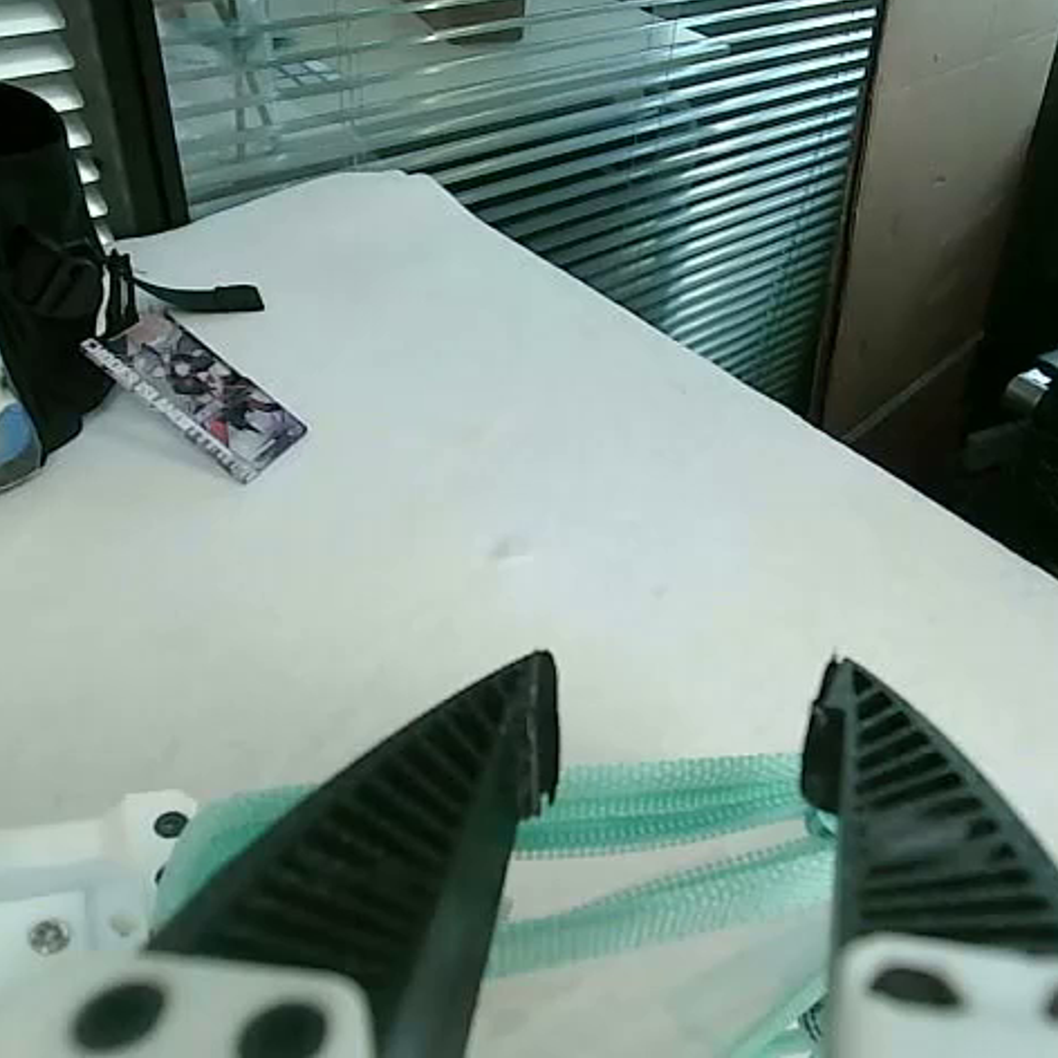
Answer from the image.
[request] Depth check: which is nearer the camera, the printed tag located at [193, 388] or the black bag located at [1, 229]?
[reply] It looks like the black bag is nearer.
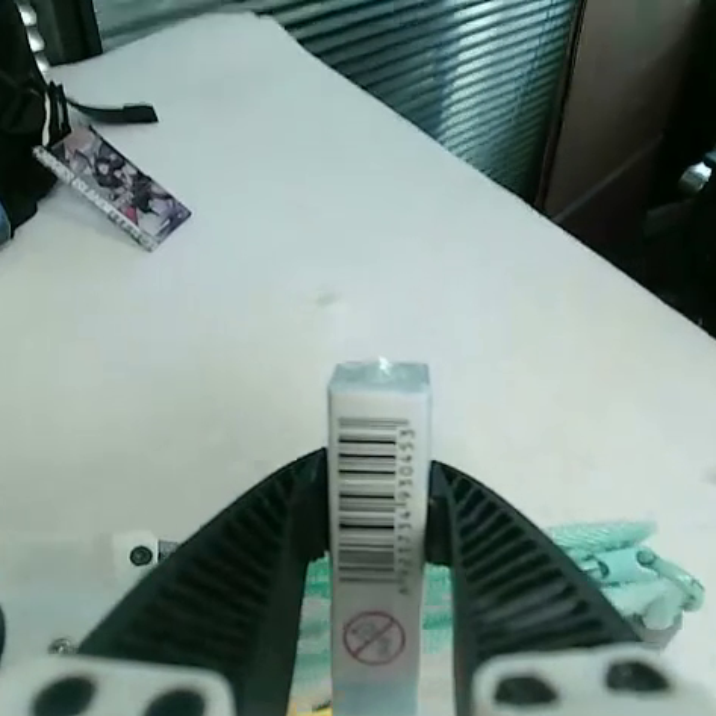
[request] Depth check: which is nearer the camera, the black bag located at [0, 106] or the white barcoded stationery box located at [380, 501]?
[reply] It looks like the white barcoded stationery box is nearer.
